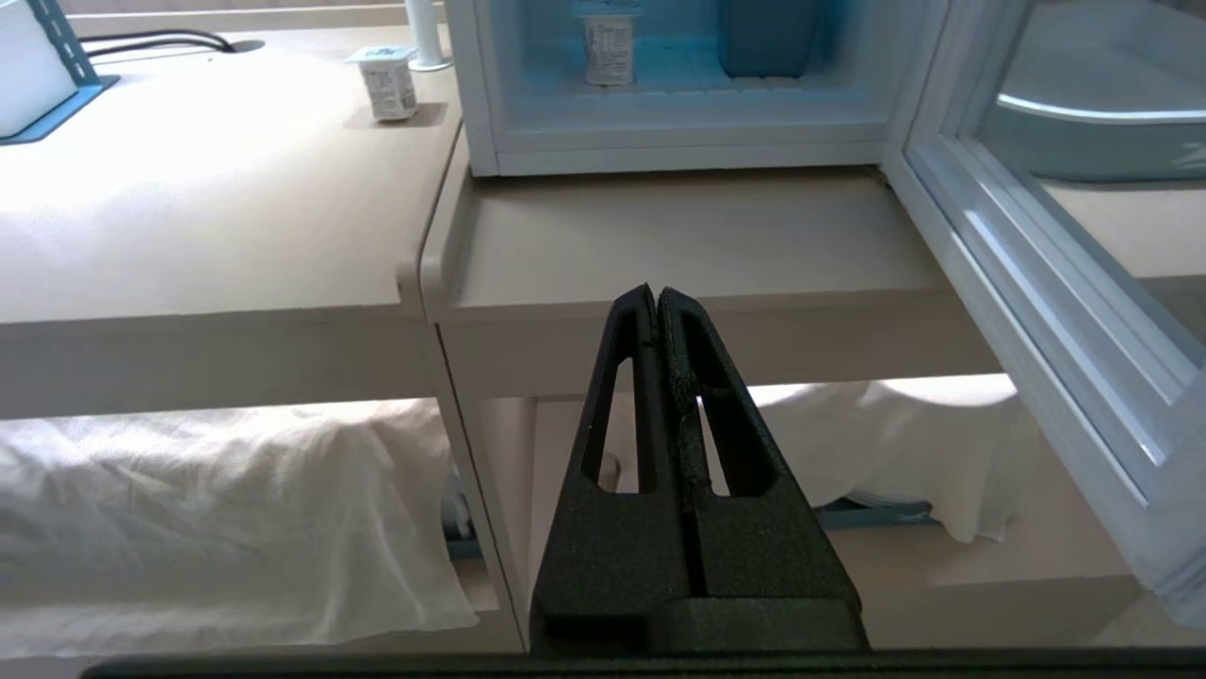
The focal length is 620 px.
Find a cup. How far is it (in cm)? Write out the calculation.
Pixel: (388, 83)
Endpoints: (380, 47), (384, 120)
Apparent span = √((384 - 380)² + (120 - 47)²) = 73 px
Physical span ≈ 6.9 cm
Distance from the camera = focal length · physical span / apparent span = 620 · 6.9 / 73 = 58.6 cm
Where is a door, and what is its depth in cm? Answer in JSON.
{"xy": [1037, 311], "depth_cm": 31.0}
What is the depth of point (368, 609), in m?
0.744
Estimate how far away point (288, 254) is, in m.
0.460
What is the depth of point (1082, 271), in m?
0.309
